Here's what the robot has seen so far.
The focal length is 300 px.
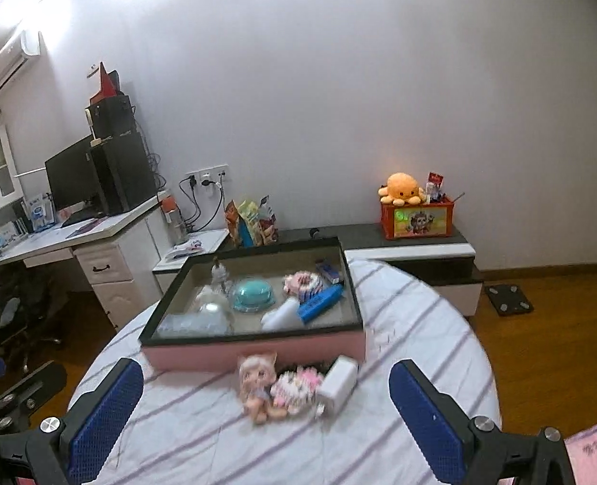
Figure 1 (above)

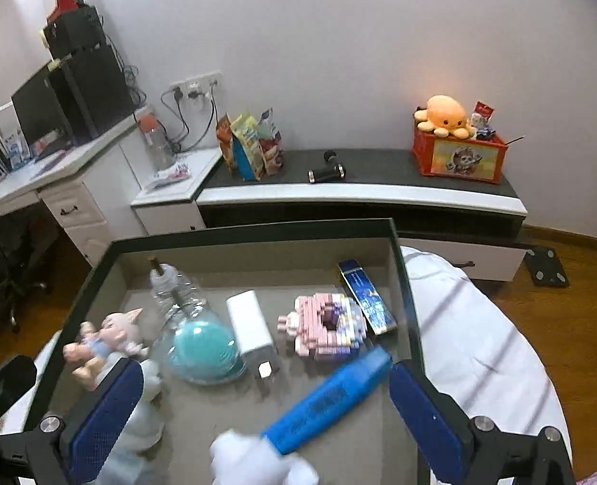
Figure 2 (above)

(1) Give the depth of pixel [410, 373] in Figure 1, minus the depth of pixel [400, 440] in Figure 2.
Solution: -5.9 centimetres
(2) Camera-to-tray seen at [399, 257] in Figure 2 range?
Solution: Around 21.2 centimetres
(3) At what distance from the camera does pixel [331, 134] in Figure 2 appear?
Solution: Around 114.4 centimetres
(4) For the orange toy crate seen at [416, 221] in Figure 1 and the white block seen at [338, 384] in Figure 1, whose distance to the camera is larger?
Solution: The orange toy crate
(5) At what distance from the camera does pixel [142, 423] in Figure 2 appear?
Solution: Around 14.9 centimetres
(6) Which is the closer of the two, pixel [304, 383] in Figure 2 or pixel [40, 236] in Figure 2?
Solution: Pixel [304, 383] in Figure 2
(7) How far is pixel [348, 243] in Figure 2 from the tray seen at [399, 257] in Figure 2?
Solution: Around 5.0 centimetres
